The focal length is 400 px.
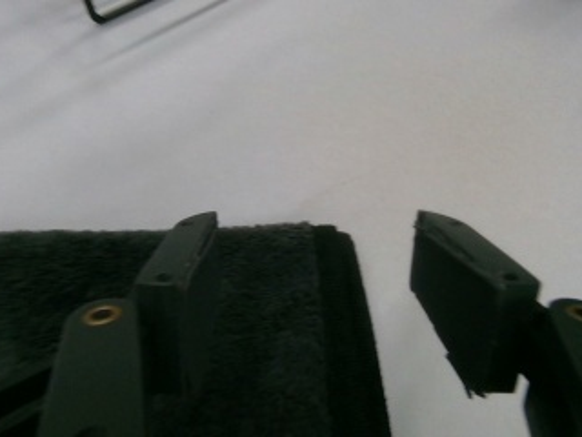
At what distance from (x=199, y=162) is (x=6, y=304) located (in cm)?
8.8

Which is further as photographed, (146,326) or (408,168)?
(408,168)

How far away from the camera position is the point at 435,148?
193 mm

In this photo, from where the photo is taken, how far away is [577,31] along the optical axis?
0.254m

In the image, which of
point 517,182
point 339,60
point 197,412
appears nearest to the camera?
point 197,412

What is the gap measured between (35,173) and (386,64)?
181mm

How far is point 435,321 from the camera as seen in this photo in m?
0.091

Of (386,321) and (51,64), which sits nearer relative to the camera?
(386,321)

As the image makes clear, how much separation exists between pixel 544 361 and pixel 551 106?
200 millimetres

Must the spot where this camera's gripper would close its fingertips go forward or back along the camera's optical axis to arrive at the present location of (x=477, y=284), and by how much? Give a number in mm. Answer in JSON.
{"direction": "back", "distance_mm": 38}

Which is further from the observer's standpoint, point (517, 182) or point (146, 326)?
point (517, 182)

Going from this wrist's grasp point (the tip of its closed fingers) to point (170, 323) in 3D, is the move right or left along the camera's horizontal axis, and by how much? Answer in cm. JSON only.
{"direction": "left", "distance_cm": 2.6}

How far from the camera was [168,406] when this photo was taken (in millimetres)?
95

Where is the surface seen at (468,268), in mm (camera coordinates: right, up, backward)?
(34, -10, -77)

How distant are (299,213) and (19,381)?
118 millimetres

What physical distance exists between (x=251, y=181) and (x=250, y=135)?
25mm

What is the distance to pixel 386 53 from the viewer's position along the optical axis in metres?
0.222

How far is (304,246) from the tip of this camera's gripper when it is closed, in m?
0.023

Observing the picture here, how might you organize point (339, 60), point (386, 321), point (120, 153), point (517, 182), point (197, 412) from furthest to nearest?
point (339, 60), point (517, 182), point (120, 153), point (386, 321), point (197, 412)

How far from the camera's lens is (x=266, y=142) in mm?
181

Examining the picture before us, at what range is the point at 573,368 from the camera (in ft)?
0.187

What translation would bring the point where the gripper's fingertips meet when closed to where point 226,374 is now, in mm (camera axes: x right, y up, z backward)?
(-25, -40, -4)

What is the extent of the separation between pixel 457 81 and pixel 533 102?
0.042m

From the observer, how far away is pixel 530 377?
7.0 centimetres

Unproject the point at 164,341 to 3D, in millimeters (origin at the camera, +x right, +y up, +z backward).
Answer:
(-22, -21, -68)

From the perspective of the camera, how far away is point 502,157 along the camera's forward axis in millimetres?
195

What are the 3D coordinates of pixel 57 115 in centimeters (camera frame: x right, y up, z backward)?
(-10.6, 4.7, -17.3)
